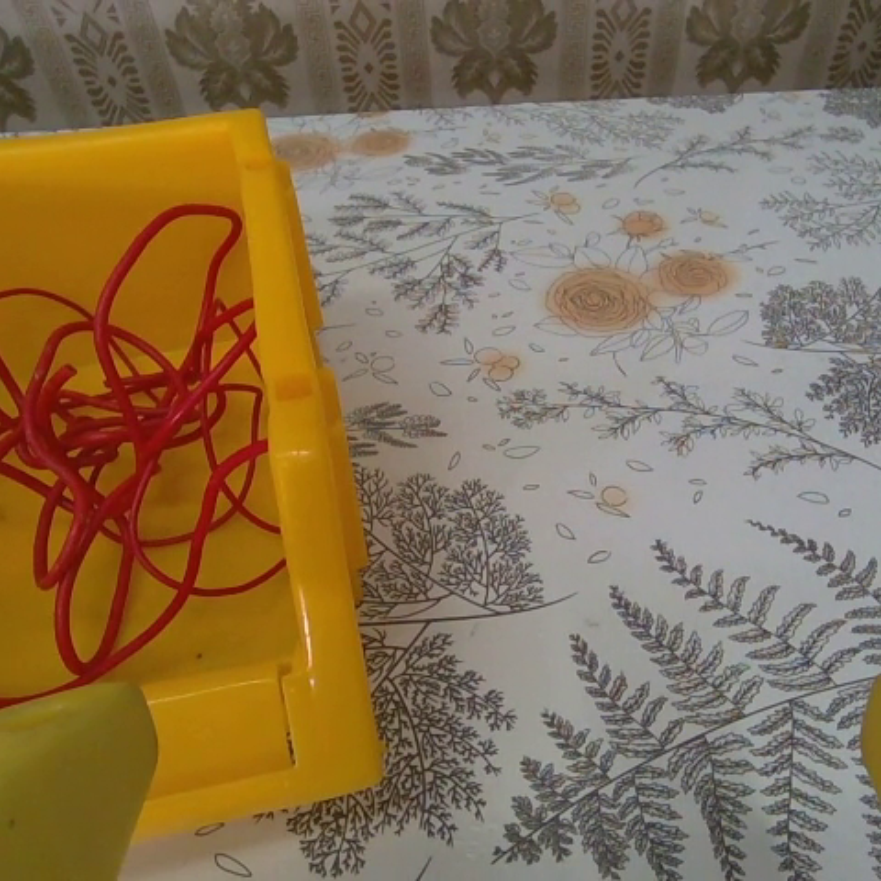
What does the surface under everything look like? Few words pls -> white with floral and leaf print
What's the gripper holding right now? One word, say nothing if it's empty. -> nothing
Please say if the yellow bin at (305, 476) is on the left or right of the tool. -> left
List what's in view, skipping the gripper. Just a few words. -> yellow bin, red cord, patterned tabletop, wallpaper
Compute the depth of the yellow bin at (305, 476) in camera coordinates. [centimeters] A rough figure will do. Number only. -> 12
